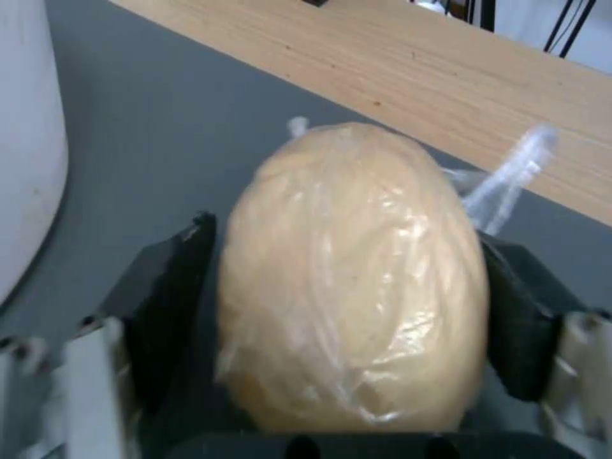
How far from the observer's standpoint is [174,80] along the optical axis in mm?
179

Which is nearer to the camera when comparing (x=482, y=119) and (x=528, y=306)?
(x=528, y=306)

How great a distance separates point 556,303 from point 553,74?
27.4 cm

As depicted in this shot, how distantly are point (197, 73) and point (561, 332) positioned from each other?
19.1cm

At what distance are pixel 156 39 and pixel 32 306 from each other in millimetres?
154

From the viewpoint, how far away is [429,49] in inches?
10.51

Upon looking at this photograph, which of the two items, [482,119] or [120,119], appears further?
[482,119]

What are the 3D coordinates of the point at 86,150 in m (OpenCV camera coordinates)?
(-0.098, -0.026, 0.137)

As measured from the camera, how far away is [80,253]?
0.357 feet

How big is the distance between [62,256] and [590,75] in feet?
1.349

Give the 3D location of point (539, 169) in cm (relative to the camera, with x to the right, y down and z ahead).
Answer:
(13.6, -2.6, 18.2)

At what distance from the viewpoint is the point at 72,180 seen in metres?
0.127

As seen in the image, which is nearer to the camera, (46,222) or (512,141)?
(46,222)

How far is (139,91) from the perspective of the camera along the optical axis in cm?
16.7

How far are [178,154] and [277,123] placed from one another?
0.174ft

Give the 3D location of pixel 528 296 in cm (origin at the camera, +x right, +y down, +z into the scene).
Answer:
(6.0, 1.4, 8.4)

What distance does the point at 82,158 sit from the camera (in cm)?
13.4

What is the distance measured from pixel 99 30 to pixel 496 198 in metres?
0.247

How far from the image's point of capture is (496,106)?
0.222 metres

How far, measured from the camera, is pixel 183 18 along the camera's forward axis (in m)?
0.228

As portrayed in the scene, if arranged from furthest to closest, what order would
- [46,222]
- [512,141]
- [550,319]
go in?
[512,141] > [46,222] > [550,319]

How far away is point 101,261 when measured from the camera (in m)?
0.109

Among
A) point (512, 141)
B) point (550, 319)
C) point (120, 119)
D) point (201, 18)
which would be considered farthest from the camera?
point (201, 18)
